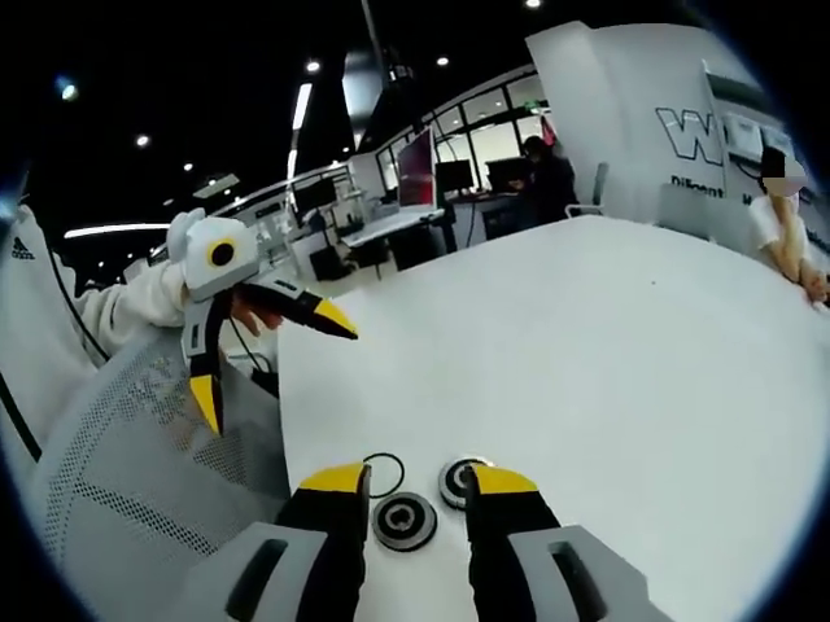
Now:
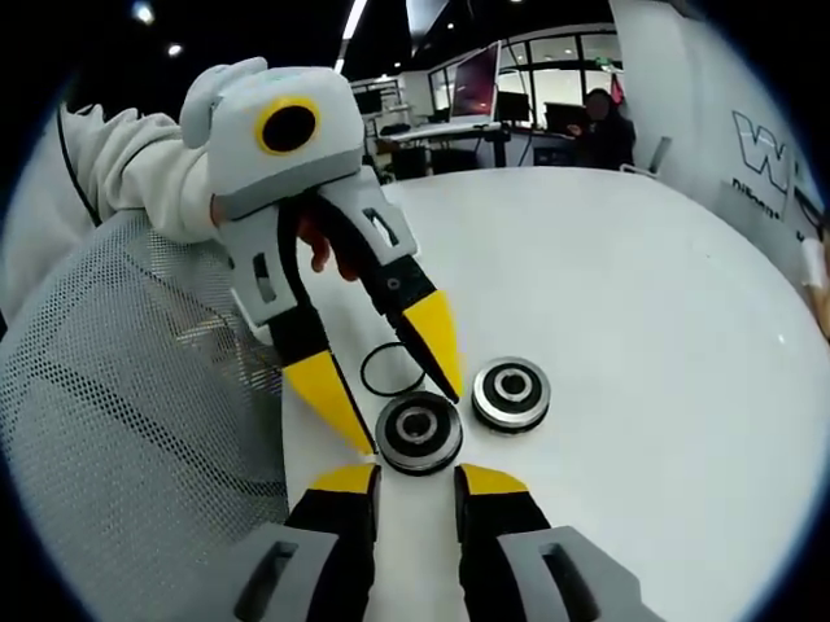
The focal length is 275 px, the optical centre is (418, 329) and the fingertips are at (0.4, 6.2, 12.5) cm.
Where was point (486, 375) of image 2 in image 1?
[449, 471]
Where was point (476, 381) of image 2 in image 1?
[441, 478]
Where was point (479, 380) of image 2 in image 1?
[442, 477]
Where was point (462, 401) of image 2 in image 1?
[433, 491]
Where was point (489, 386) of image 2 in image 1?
[451, 481]
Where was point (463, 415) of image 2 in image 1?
[436, 502]
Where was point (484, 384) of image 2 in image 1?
[446, 480]
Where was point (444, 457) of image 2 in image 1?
[423, 537]
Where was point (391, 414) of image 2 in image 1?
[380, 511]
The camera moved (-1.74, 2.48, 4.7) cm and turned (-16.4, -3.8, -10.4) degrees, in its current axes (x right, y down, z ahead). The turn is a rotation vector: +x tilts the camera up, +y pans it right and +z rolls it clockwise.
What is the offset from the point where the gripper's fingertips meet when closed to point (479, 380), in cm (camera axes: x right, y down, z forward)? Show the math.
In image 1: (442, 477)
Lens distortion: noticeable, but triangulation still works here
Corrected for the turn = (442, 477) rotated by (16.4, 3.8, 10.4) degrees = (439, 391)
Disparity in x = 439 − 479 = -40 px
Pixels from centre = 439 − 418 = 21 px
Depth = (focal length × move right − pixels from centre × move ahead) / disparity = (275 × (-1.74) − 21 × 4.7) / (-40) = (-478.5 − 98.7) / (-40) = -577.2 / (-40) = 14.4 cm
Right of the camera = (x − centre x) × depth / focal length = (479 − 418) × 14.4 / 275 = 3.2 cm
Down from the camera = (y − centre y) × depth / focal length = (380 − 329) × 14.4 / 275 = 2.7 cm
Offset = (right, down, depth) − fingertips = (3.2, 2.7, 14.4) − (0.4, 6.2, 12.5) = (2.8, -3.5, 1.9) cm
Between the fingers? no
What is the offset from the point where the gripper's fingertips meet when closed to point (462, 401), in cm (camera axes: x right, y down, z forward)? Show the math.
In image 1: (433, 491)
Lens distortion: too large to triangulate
Depth by eye ≈ 15.2 cm
Right of the camera = (x − centre x) × depth / focal length = (462 − 418) × 15.2 / 275 = 2.4 cm
Down from the camera = (y − centre y) × depth / focal length = (401 − 329) × 15.2 / 275 = 4.0 cm
Offset = (right, down, depth) − fingertips = (2.4, 4.0, 15.2) − (0.4, 6.2, 12.5) = (2.0, -2.2, 2.7) cm
Between the fingers? no
